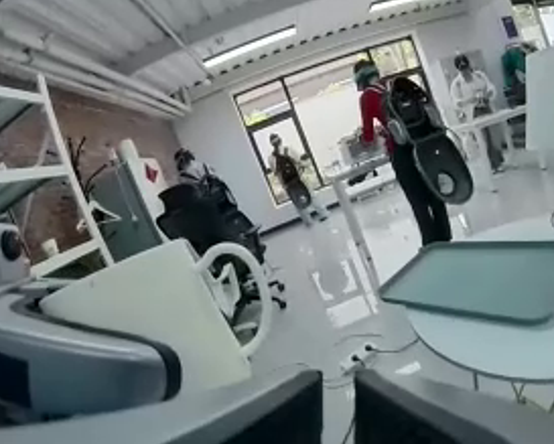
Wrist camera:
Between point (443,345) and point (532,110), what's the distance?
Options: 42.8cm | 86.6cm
42.8cm

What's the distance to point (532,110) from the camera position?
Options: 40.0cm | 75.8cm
40.0cm

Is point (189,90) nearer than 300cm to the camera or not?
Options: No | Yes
No

